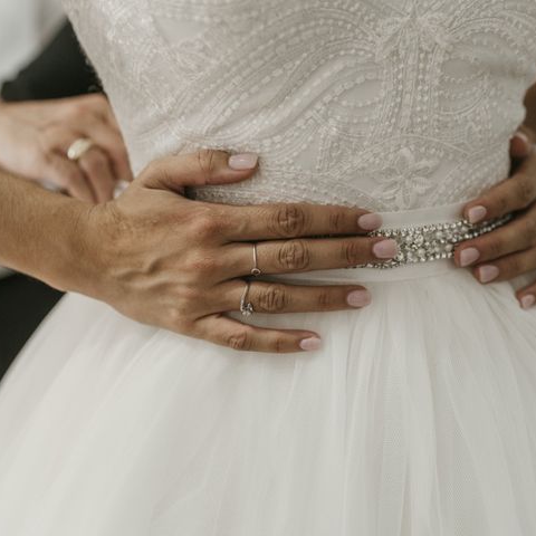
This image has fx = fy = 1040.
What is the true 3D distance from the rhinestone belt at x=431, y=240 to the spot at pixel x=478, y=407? 9.6 centimetres
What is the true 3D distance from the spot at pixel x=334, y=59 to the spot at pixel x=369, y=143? 4.8 centimetres
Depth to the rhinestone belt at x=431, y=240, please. 58.1 centimetres
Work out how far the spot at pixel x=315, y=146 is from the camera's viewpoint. 54.8 centimetres
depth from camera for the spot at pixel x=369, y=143 55.2 centimetres
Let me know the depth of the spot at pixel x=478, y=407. 55.0 centimetres
